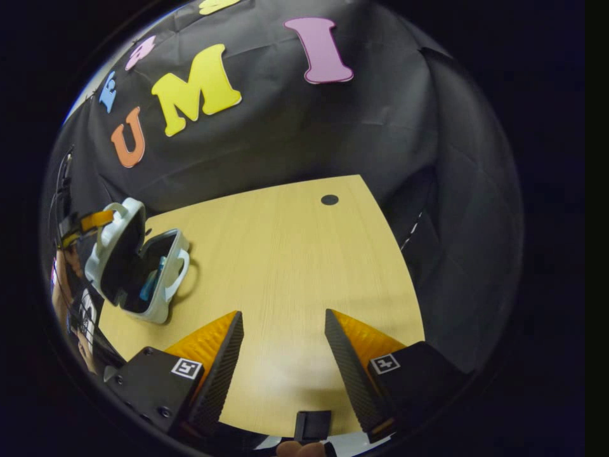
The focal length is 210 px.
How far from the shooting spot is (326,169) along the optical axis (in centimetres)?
73.3

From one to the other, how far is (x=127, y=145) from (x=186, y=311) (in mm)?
747

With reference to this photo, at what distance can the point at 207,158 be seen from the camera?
664mm

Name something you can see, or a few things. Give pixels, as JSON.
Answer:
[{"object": "suitcase", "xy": [137, 266]}]

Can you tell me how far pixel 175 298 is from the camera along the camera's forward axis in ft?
1.379

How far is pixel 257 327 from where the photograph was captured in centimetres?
34.9

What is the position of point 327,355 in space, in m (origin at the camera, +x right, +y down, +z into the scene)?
(0.048, 0.241, 0.293)

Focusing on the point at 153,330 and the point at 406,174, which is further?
the point at 406,174

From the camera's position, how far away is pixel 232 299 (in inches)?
16.04

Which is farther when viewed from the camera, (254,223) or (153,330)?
(254,223)

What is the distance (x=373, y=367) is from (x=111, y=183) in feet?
3.307

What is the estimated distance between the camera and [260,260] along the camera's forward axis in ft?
1.596

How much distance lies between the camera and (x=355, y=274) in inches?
16.58

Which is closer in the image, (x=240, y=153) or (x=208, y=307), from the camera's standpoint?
(x=208, y=307)

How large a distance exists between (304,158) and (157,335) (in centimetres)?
74.9

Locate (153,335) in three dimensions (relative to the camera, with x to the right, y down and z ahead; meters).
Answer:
(-0.353, 0.282, 0.331)

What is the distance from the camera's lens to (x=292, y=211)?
617 mm

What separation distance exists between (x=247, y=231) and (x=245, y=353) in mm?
371
